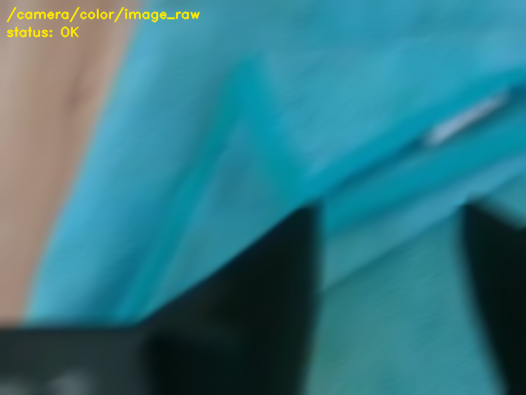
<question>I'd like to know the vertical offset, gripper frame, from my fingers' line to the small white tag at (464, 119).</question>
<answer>0.012 meters up</answer>
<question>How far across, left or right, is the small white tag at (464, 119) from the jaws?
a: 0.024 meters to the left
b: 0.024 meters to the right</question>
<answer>b</answer>
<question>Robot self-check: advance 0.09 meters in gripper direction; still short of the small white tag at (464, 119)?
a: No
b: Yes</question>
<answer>a</answer>
